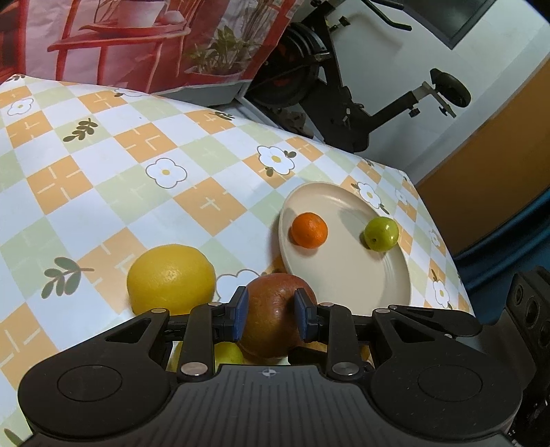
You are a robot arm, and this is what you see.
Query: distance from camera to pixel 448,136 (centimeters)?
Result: 104.8 cm
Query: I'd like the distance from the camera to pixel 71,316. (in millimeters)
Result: 136 mm
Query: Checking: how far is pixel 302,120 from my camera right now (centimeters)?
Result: 128.6 cm
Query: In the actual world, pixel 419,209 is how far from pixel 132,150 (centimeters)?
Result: 55.1 cm
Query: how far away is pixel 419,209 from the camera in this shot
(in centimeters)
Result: 50.4 cm
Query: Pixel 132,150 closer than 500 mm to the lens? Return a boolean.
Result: true
